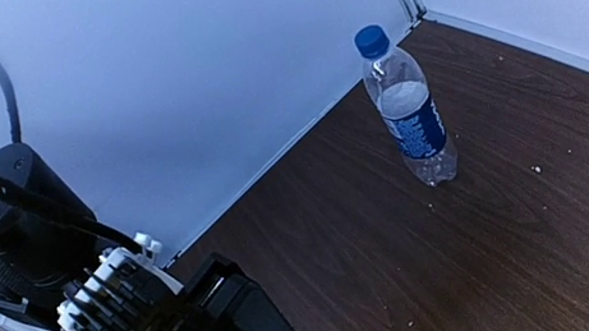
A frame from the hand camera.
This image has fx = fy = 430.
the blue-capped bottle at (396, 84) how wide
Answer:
The blue-capped bottle at (396, 84) has a width of 5.5 cm.
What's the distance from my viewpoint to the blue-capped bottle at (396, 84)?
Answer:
The blue-capped bottle at (396, 84) sits 42.1 cm from the camera.
